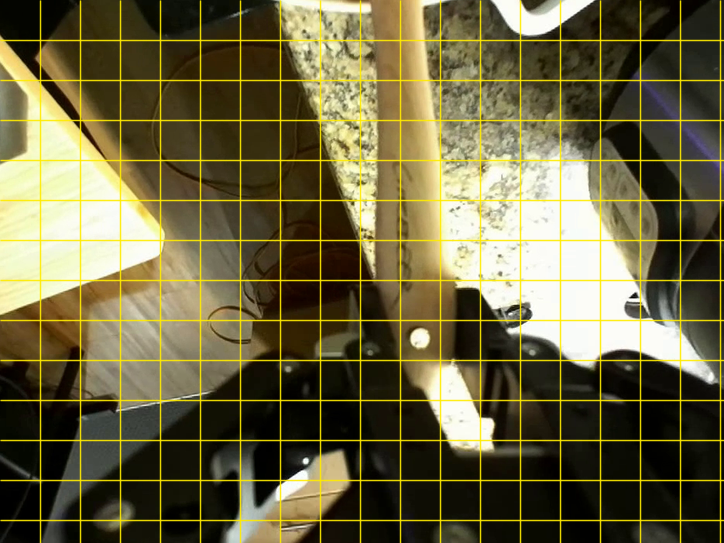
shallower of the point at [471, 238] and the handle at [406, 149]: The handle at [406, 149].
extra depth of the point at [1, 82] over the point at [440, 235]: 208 millimeters.
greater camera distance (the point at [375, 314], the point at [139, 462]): The point at [375, 314].
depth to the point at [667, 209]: 344 millimeters.
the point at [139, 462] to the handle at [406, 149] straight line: 114 millimeters.
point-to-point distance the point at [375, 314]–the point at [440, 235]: 33 millimeters.
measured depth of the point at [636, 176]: 370 millimeters.
